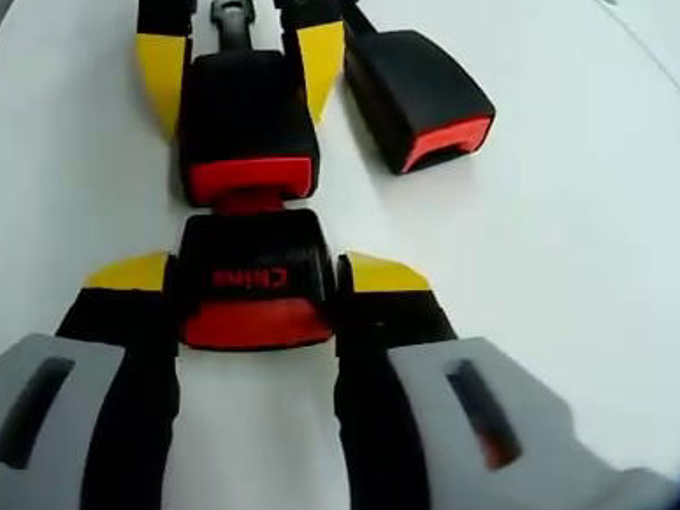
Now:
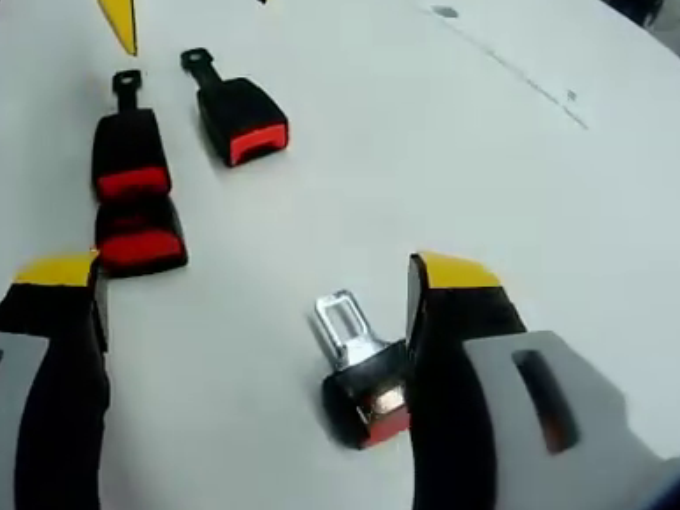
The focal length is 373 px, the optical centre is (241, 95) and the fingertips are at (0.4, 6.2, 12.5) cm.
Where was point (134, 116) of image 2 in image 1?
[245, 61]
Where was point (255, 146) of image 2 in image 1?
[442, 147]
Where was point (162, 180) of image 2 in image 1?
[305, 179]
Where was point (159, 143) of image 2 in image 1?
[305, 116]
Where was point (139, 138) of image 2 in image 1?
[262, 103]
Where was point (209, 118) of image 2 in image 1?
[367, 89]
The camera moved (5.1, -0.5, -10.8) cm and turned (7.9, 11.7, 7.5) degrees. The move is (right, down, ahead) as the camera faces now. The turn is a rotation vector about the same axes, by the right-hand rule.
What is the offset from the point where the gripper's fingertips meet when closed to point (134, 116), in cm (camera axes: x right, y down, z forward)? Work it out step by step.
In image 1: (245, 61)
Lens distortion: too large to triangulate
Estimated depth ≈ 26.9 cm
Right of the camera ≈ -8.0 cm
Down from the camera ≈ 1.6 cm
Offset = (right, down, depth) - fingertips = (-8.0, 1.6, 26.9) - (0.4, 6.2, 12.5) = (-8.4, -4.6, 14.4) cm
Between the fingers? no
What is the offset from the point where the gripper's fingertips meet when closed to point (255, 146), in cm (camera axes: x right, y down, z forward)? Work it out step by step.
In image 1: (442, 147)
Lens distortion: too large to triangulate
Estimated depth ≈ 26.2 cm
Right of the camera = (x - centre x) × depth / focal length = (255 - 241) × 26.2 / 373 = 1.0 cm
Down from the camera = (y - centre y) × depth / focal length = (146 - 95) × 26.2 / 373 = 3.6 cm
Offset = (right, down, depth) - fingertips = (1.0, 3.6, 26.2) - (0.4, 6.2, 12.5) = (0.6, -2.6, 13.7) cm
Between the fingers? no
